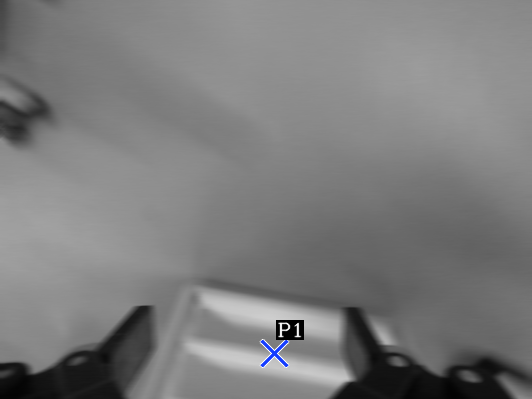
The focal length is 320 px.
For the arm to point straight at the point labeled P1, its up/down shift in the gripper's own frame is 0.120 meters down.
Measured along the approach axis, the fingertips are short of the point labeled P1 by 0.179 meters.
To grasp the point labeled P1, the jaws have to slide right.
